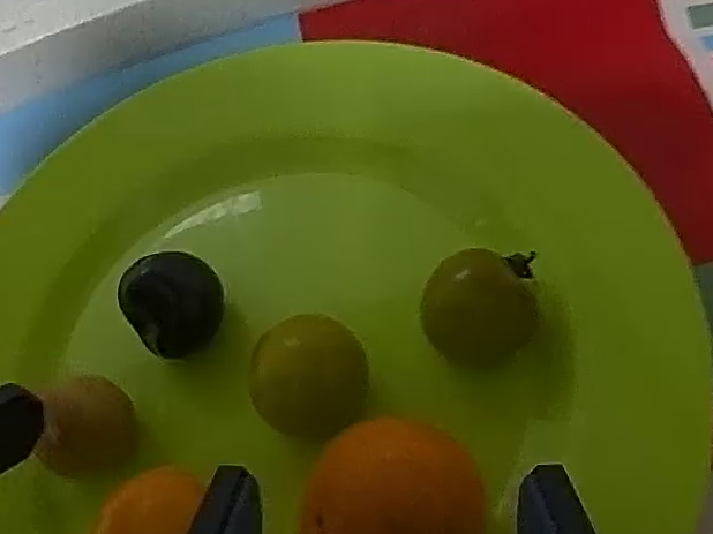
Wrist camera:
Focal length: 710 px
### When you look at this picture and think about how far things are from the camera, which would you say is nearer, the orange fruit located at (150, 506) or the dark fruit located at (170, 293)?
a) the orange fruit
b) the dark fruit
a

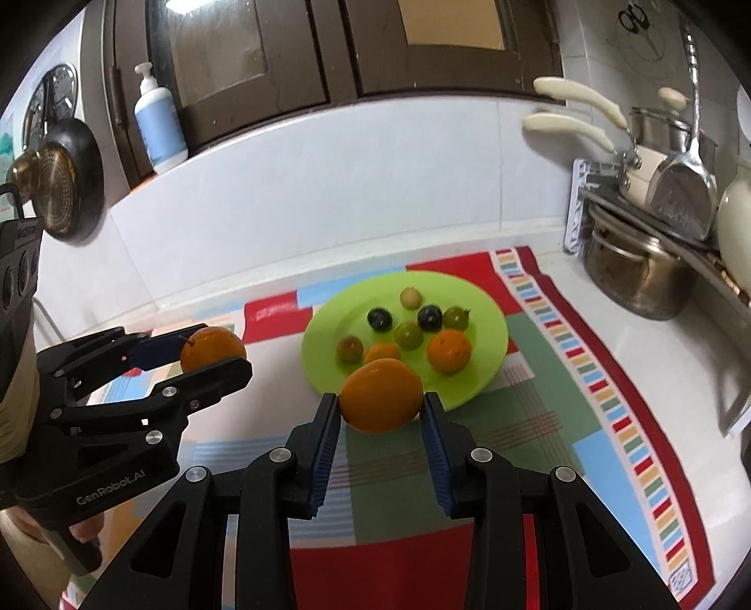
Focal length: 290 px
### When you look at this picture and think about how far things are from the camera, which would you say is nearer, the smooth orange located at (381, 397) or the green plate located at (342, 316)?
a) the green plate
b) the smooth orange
b

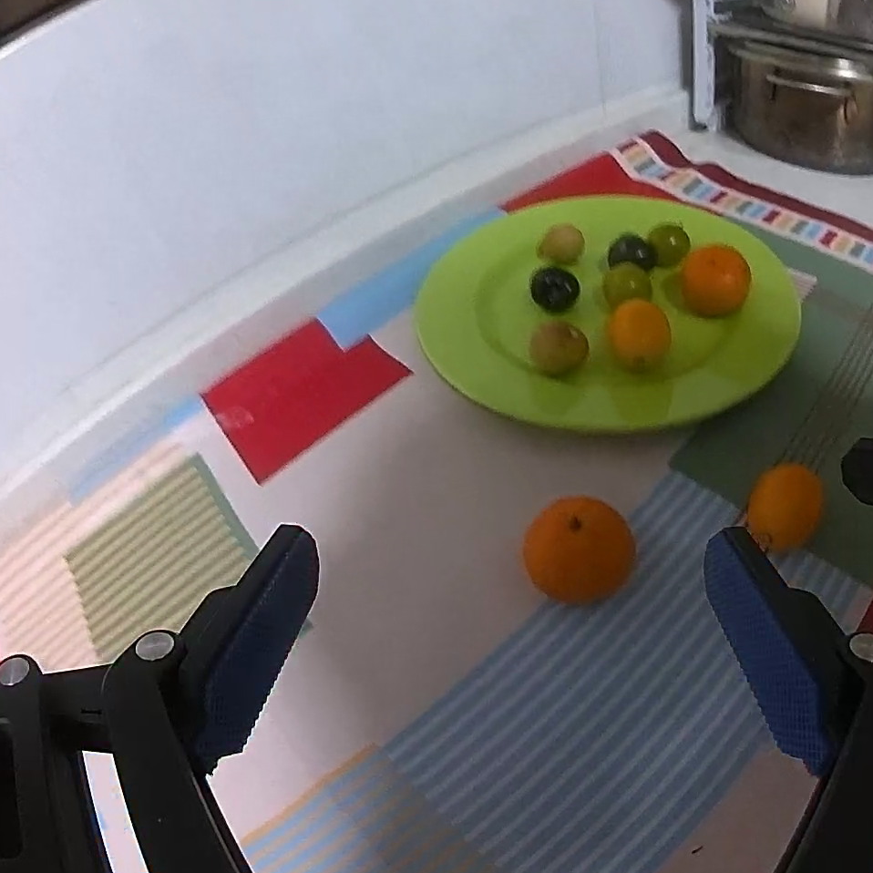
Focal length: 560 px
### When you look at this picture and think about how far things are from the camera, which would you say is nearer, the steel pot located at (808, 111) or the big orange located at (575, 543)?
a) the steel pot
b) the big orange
b

